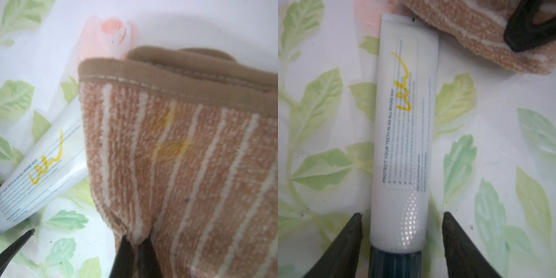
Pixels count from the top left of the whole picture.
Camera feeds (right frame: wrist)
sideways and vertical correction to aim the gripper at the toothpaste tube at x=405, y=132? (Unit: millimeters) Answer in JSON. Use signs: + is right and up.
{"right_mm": 0, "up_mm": 46}

